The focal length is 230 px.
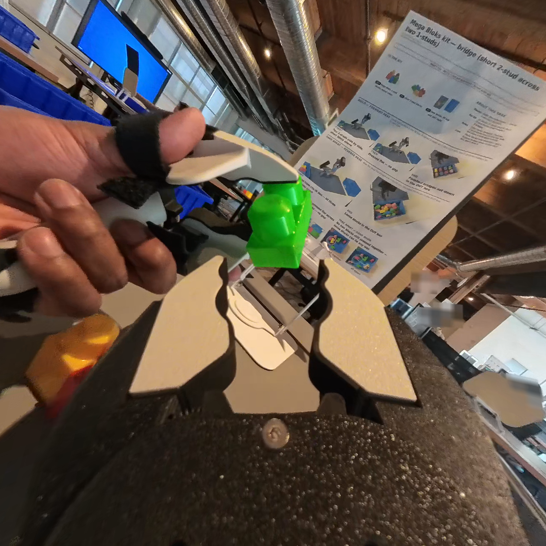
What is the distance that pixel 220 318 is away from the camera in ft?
0.276

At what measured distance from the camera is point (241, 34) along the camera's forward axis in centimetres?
433.1

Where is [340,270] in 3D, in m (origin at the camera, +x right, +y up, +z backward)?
(0.034, 0.001, -0.115)

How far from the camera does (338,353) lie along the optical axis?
73 mm

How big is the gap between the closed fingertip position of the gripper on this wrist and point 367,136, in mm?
426

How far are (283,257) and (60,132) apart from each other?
128 mm

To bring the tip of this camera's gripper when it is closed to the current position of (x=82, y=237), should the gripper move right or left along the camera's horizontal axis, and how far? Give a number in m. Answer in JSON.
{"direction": "left", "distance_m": 0.089}

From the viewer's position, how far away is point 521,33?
1.944 m

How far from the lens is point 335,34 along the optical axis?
3.347 m

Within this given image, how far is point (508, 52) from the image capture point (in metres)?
2.191

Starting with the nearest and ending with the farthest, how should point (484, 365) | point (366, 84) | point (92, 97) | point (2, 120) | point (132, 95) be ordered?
point (2, 120) < point (366, 84) < point (132, 95) < point (484, 365) < point (92, 97)

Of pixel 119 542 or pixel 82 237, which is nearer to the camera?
pixel 119 542

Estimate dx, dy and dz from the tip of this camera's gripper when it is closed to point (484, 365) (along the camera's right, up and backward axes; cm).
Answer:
(340.9, -150.1, -355.0)

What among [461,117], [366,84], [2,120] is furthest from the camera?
[366,84]

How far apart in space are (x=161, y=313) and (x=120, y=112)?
151.88 inches

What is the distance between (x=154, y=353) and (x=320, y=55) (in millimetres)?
4989

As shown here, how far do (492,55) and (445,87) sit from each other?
0.069 metres

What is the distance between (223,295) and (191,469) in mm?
61

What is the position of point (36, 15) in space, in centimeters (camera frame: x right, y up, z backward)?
(-435.2, 474.0, -421.6)

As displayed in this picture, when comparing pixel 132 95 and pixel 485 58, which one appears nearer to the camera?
pixel 485 58

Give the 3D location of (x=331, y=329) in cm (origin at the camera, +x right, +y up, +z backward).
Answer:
(2.1, -2.0, -8.2)

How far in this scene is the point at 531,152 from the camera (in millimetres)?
2489

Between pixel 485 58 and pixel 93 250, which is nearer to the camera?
pixel 93 250

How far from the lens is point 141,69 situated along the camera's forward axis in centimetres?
477.6

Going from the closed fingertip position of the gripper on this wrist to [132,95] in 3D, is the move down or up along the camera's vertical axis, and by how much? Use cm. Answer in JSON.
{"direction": "up", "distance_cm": 225.2}

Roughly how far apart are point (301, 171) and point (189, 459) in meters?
0.491

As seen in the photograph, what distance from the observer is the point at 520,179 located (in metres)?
2.939
